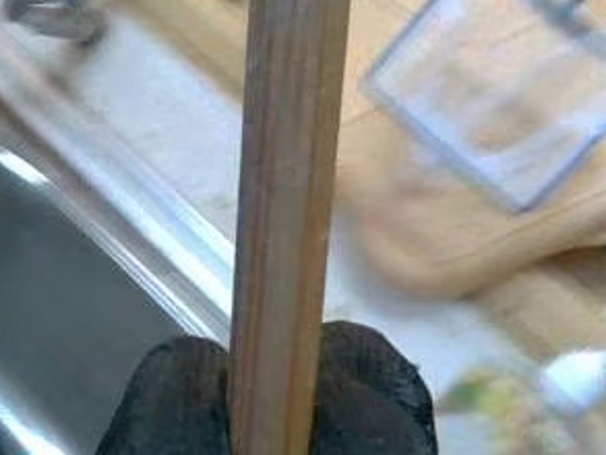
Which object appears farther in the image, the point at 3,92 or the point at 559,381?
the point at 3,92

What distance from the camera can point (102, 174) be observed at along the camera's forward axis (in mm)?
624

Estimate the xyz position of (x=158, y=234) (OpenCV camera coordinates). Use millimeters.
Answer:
(-108, 6, 605)

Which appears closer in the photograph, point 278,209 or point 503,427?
point 278,209

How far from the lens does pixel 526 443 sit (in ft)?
1.411

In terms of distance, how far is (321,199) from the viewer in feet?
0.228

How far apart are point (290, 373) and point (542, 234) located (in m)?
0.504

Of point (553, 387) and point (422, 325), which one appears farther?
point (422, 325)

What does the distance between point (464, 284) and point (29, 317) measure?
0.971 feet

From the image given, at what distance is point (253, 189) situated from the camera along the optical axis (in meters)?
0.070

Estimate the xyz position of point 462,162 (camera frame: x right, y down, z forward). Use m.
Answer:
(0.094, -0.039, 0.527)

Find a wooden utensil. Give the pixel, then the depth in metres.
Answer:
(298,102), 0.069 metres

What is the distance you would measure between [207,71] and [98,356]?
23.6 centimetres

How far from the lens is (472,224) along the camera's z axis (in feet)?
1.827

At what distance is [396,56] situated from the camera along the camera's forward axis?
541mm

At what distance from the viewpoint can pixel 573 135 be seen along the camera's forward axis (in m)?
0.513

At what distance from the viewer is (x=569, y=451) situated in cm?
42.7

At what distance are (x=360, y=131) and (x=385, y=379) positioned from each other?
1.650 ft
